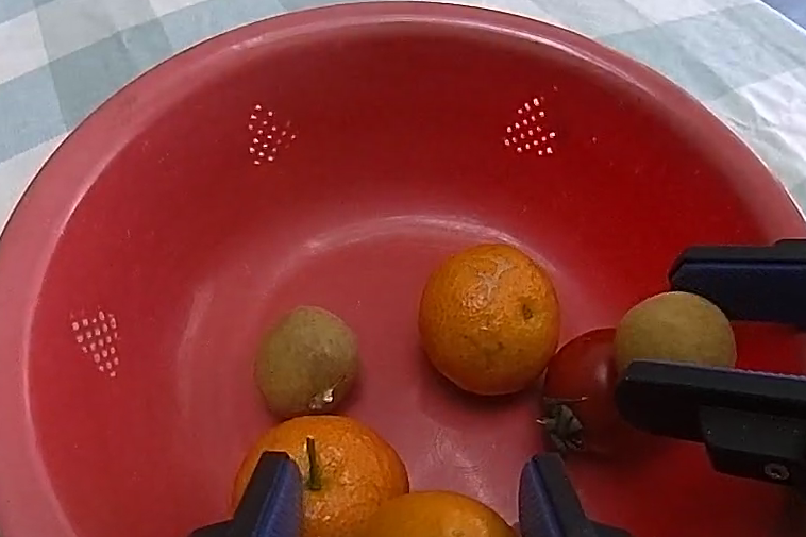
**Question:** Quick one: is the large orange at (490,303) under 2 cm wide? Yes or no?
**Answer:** no

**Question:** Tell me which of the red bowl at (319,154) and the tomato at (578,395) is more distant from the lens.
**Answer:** red bowl

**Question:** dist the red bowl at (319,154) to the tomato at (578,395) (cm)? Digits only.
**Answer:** 10.5

